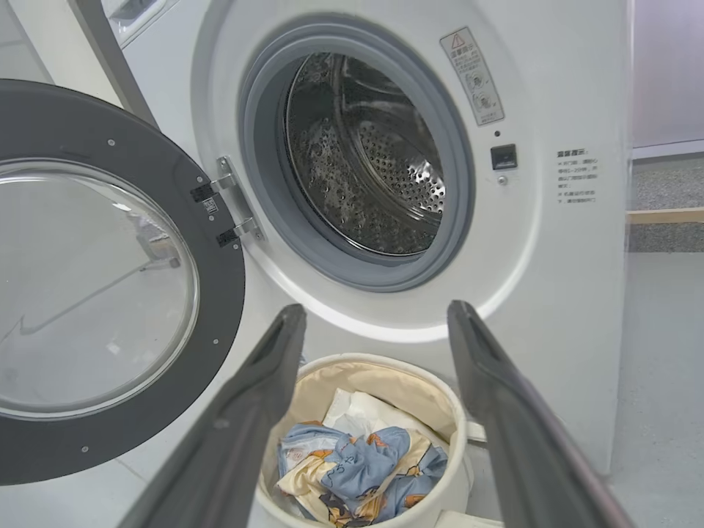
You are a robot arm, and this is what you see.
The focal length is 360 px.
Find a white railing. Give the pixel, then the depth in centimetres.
I'd need a view that shows the white railing, and this one doesn't.

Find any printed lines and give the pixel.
(576, 176)

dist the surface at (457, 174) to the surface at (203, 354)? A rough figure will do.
43 centimetres

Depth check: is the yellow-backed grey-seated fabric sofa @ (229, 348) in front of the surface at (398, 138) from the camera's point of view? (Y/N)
No yellow-backed grey-seated fabric sofa in view, so I can't say.

